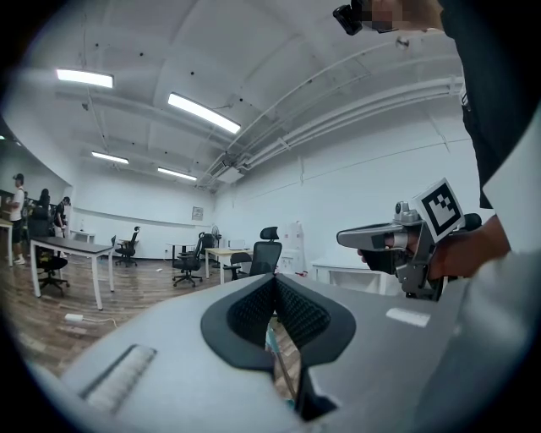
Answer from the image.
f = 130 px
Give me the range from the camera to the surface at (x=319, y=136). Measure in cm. Roughly 224.8 centimetres
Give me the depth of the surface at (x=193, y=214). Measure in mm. Roughly 4661 millimetres
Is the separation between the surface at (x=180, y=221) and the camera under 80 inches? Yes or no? No
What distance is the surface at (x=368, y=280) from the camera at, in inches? Roughly 54.7 inches
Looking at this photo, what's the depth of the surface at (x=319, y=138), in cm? Roughly 222.6 centimetres
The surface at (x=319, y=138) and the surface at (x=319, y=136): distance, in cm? Roughly 5.8 centimetres
